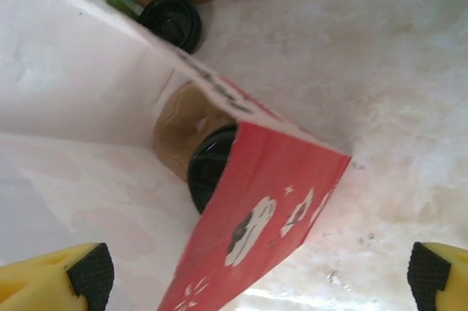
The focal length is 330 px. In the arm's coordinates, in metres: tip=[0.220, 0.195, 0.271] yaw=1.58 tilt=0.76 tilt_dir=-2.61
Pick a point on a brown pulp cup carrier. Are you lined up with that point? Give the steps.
Brown pulp cup carrier: pixel (188, 118)
Spot straight below the gripper: (374, 214)
Error right in the picture ≈ -0.203 m
Error up in the picture ≈ 0.114 m
Picture right, in the arm's axes = (cos(yaw), sin(yaw)) = (cos(1.58), sin(1.58)) = (-0.009, 1.000)
Picture up, in the arm's axes = (-sin(yaw), cos(yaw)) = (-1.000, -0.009)
Move = error right × picture right + error up × picture up = -0.203 × (-0.009, 1.000) + 0.114 × (-1.000, -0.009) = (-0.112, -0.204) m
New position = tip + move = (0.220, 0.195) + (-0.112, -0.204) = (0.108, -0.009) m
Distance to move = √((-0.112)² + (-0.204)²) = 0.233 m
Lined up (within 0.02 m)? 0.233 ≥ 0.02, so no
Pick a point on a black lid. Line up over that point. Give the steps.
Black lid: pixel (170, 17)
Spot straight below the gripper: (374, 214)
Error right in the picture ≈ -0.246 m
Error up in the picture ≈ 0.263 m
Picture right, in the arm's axes = (cos(yaw), sin(yaw)) = (cos(1.58), sin(1.58)) = (-0.009, 1.000)
Picture up, in the arm's axes = (-sin(yaw), cos(yaw)) = (-1.000, -0.009)
Move = error right × picture right + error up × picture up = -0.246 × (-0.009, 1.000) + 0.263 × (-1.000, -0.009) = (-0.261, -0.248) m
New position = tip + move = (0.220, 0.195) + (-0.261, -0.248) = (-0.041, -0.053) m
Distance to move = √((-0.261)² + (-0.248)²) = 0.360 m
Lined up to begin with (within 0.02 m)? 0.360 ≥ 0.02, so no
